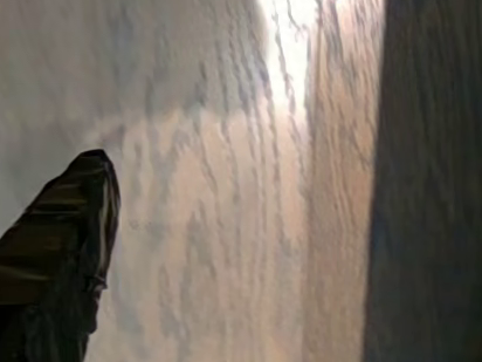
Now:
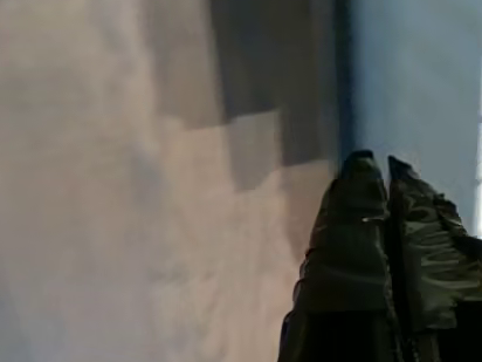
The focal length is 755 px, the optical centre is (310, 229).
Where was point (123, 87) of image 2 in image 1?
out of view
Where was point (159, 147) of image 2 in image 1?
out of view
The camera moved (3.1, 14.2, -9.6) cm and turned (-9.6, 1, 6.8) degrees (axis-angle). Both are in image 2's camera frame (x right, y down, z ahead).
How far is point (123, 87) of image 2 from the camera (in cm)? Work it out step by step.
In image 1: out of view, so can't triangulate
Depth ≈ 62.2 cm
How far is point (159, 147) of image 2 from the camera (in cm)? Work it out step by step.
In image 1: out of view, so can't triangulate
Depth ≈ 65.6 cm
